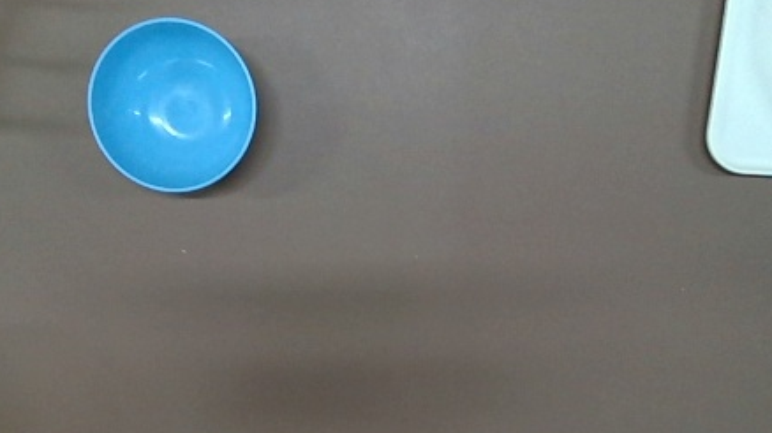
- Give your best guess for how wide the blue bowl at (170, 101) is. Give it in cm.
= 13.2
